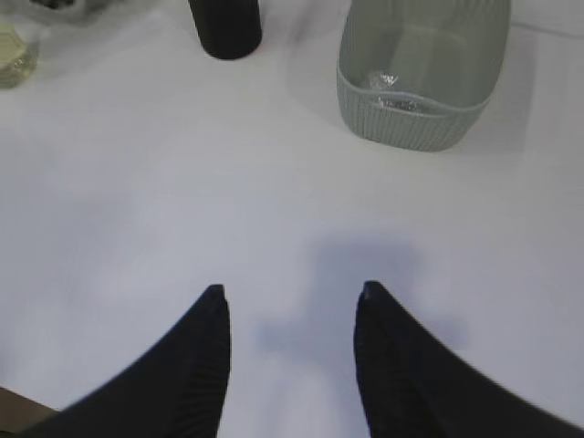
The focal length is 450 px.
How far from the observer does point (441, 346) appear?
3.42 inches

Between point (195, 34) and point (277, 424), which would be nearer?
point (277, 424)

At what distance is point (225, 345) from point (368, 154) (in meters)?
0.394

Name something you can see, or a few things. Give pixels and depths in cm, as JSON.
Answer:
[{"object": "basket", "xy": [429, 129], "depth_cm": 44.5}]

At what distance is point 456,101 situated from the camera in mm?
496

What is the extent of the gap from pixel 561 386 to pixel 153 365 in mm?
401

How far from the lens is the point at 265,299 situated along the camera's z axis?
16.31 inches

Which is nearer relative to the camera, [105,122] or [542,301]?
[542,301]

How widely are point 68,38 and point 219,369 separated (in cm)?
60.2

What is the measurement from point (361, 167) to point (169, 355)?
16.14 inches

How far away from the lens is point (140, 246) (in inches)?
17.47

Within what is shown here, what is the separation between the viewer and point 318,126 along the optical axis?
1.648 ft

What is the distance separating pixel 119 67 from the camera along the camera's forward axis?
554 mm

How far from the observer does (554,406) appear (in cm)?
36.5

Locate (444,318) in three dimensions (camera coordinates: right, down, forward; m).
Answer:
(0.134, 0.105, 0.401)

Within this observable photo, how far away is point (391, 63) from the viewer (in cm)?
52.7

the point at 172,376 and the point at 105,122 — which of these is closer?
the point at 172,376

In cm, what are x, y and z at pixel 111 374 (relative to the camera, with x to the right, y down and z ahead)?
(-15.7, 15.0, 39.0)
